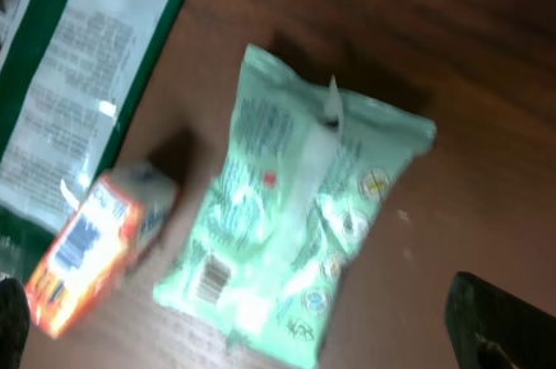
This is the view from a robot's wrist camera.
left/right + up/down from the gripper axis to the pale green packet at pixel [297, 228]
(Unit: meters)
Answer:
It's 0.028 meters to the right and 0.026 meters down.
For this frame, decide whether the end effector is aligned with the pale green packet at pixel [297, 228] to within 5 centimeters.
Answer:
Yes
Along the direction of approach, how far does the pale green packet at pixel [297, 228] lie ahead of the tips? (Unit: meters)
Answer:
That'd be 0.075 meters.
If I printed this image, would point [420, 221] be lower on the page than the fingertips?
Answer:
No.
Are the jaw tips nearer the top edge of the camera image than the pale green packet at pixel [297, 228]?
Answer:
No.
